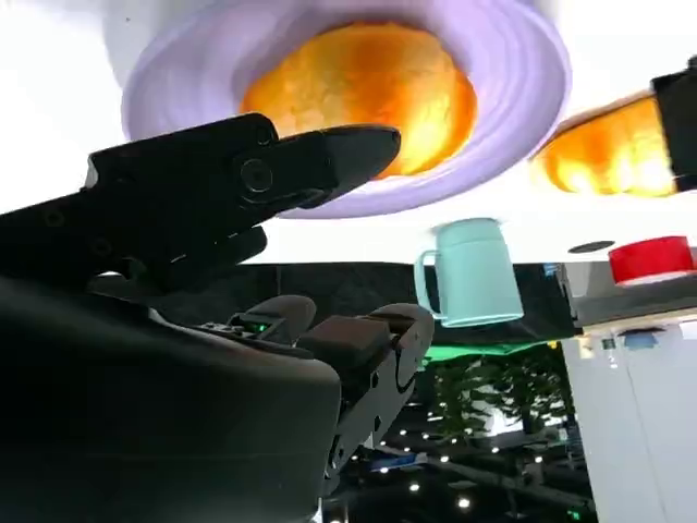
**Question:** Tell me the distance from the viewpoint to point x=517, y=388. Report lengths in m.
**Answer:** 3.966

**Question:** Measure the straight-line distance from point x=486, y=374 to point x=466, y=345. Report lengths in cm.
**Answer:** 344.7

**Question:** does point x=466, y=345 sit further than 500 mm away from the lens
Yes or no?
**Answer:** yes

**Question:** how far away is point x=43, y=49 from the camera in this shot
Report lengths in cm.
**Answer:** 15.9

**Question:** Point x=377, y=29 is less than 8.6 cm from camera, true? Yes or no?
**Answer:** no

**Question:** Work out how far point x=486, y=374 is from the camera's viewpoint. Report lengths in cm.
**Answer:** 406.7

